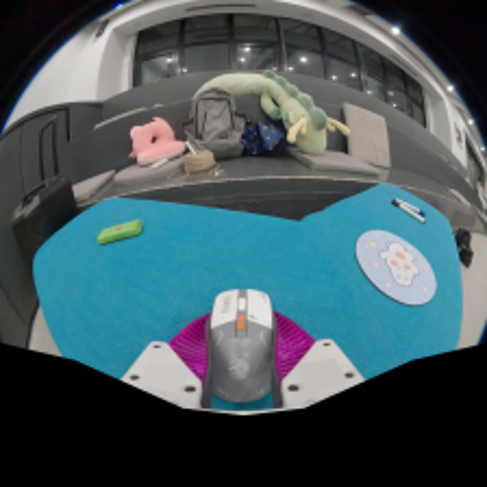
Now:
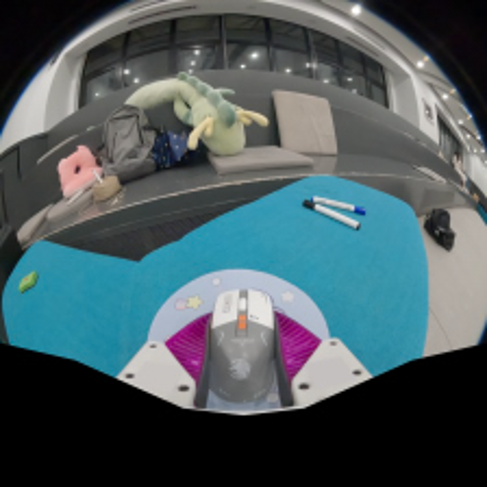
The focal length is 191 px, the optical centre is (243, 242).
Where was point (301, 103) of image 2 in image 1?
[364, 118]
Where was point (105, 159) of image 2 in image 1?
[192, 135]
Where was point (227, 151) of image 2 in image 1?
[313, 150]
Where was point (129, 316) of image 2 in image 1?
[330, 253]
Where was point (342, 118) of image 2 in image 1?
[394, 136]
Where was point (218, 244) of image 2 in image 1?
[358, 217]
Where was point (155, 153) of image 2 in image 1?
[244, 139]
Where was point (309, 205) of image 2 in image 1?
[396, 204]
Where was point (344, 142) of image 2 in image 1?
[394, 157]
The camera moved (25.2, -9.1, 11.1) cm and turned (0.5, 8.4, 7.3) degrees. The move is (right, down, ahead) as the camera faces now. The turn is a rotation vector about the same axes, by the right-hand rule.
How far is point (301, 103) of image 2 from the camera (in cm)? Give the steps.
In image 1: (364, 118)
Lens distortion: too large to triangulate
Depth ≈ 97.4 cm
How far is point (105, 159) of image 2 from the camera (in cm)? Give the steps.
In image 1: (192, 135)
Lens distortion: too large to triangulate
Depth ≈ 72.6 cm
